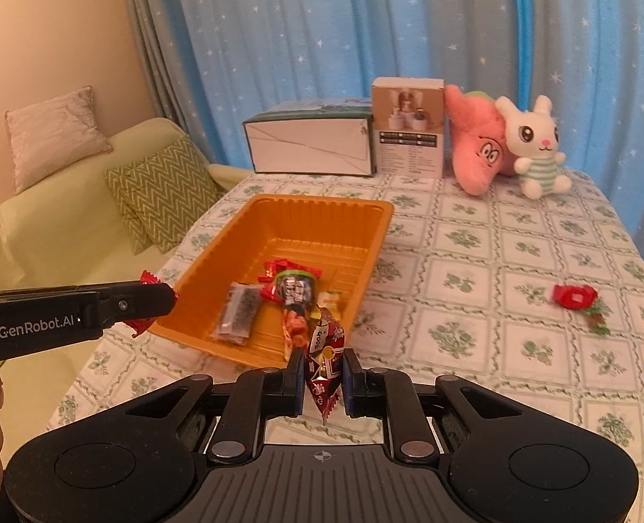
Depth-wise, the red candy at (575, 296) or the pink plush at (473, 152): which comes first?
a) the red candy
b) the pink plush
Answer: a
What distance separates the white bunny plush at (534, 146) from the camera?
a) 0.294 m
b) 0.443 m
Answer: b
How far are the white bunny plush at (534, 146) and the red candy at (575, 296) from each other?
a) 0.288 m
b) 0.153 m
Answer: a
In this picture, how far from the camera is pixel (416, 276)?
a) 0.394 m
b) 0.253 m
Answer: a
Estimate the camera's range to the dark red snack packet at (323, 360).
a) 0.182 m
b) 0.126 m
c) 0.262 m
d) 0.377 m
Answer: b
Along the viewing direction, how far away is pixel (182, 137)?
a) 2.530 m
b) 1.303 m
c) 4.912 m
Answer: b
From where this photo was taken, how far away is pixel (419, 11)?
a) 0.379 m
b) 0.603 m
Answer: b
From where this photo was taken, how far away is pixel (381, 40)?
a) 4.696 m
b) 0.743 m
c) 2.540 m
d) 1.374 m
Answer: b
